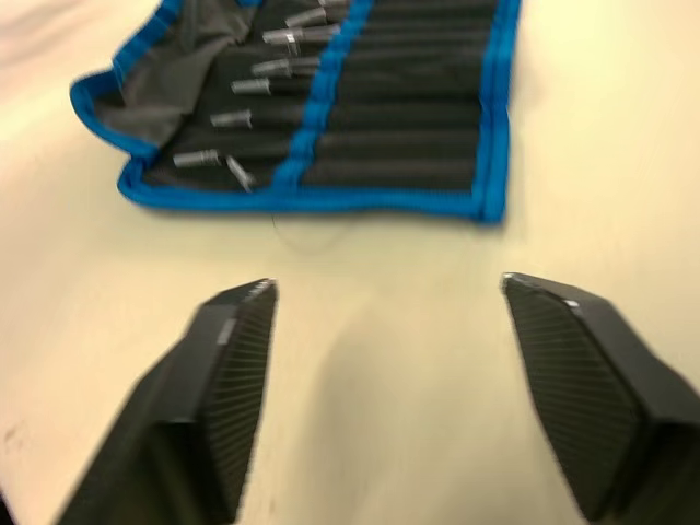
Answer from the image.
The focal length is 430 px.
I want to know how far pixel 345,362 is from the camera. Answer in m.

Estimated at 0.114 m.

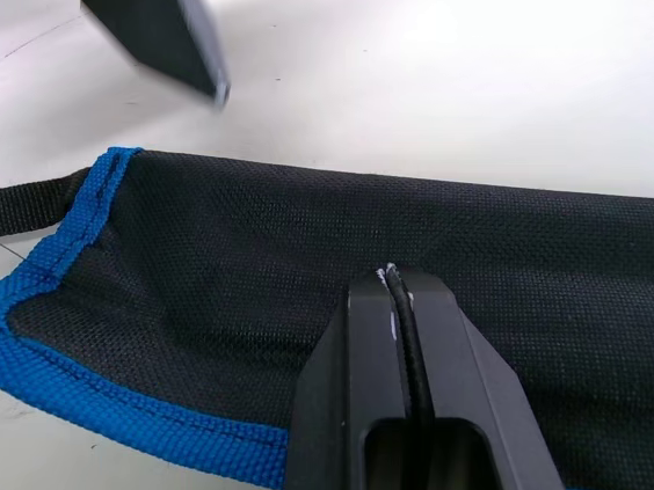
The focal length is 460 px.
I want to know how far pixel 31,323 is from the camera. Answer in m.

Estimated at 0.099 m.

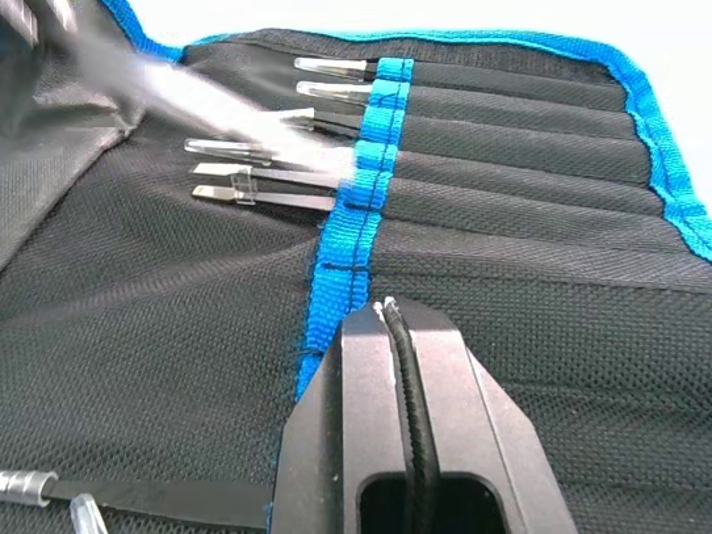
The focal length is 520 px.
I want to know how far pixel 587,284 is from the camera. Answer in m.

Estimated at 0.104 m.

